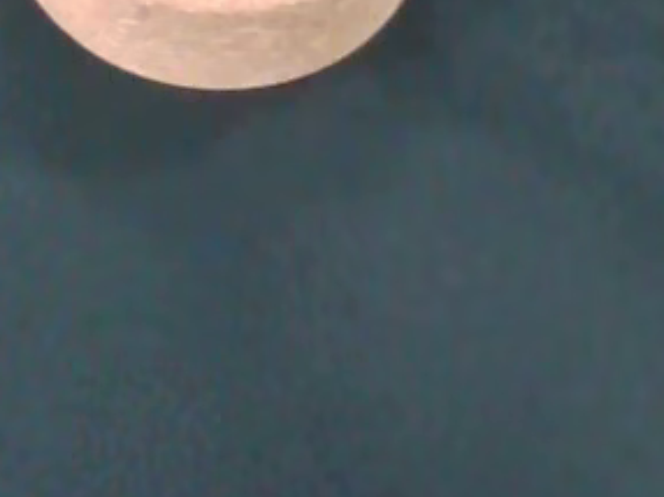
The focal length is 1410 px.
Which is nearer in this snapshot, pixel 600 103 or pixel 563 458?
pixel 563 458

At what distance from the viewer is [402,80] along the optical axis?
26.0 centimetres

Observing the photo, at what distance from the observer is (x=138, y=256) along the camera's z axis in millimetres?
243

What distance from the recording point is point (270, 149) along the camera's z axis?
252 millimetres

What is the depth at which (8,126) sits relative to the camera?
249 mm

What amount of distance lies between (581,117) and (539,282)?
0.112 feet

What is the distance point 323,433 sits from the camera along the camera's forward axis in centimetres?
23.5

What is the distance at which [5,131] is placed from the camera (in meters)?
0.249

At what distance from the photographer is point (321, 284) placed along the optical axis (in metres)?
0.244

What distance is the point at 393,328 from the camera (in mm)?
242

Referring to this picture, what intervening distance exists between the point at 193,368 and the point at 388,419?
3.3 cm

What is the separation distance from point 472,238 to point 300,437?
4.7 centimetres

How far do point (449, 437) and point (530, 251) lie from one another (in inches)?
1.46

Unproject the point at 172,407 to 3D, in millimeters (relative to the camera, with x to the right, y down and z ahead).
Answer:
(-26, 26, 234)

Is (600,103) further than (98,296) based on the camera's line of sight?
Yes

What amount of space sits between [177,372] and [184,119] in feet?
0.153

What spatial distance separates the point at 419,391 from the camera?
239 mm

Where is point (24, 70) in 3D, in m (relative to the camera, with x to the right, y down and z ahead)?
(-0.055, -0.032, 0.253)

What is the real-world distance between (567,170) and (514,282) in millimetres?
25

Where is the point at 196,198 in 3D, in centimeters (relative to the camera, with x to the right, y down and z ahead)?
(-2.4, -0.9, 24.7)
